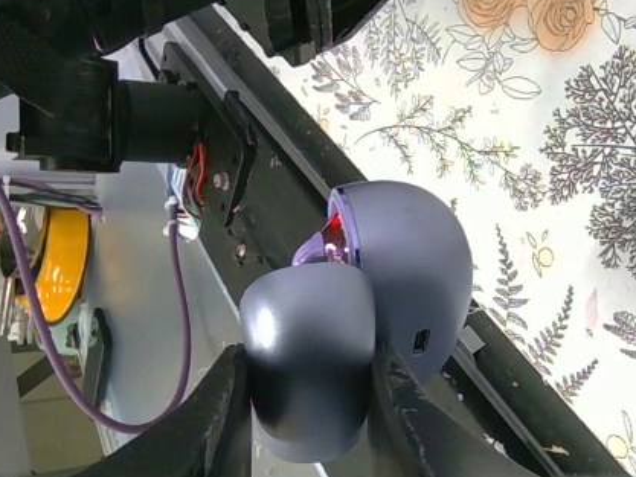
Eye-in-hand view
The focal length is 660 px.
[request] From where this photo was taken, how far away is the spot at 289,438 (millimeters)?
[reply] It's roughly 132 millimeters from the lens.
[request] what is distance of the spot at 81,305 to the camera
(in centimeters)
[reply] 94.9 centimeters.
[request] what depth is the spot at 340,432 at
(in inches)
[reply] Estimated at 5.2 inches.
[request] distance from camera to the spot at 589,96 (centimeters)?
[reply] Its depth is about 23.8 centimeters.
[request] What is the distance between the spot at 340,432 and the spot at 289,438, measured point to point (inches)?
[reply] 0.4 inches or so.
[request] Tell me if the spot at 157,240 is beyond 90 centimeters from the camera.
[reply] No
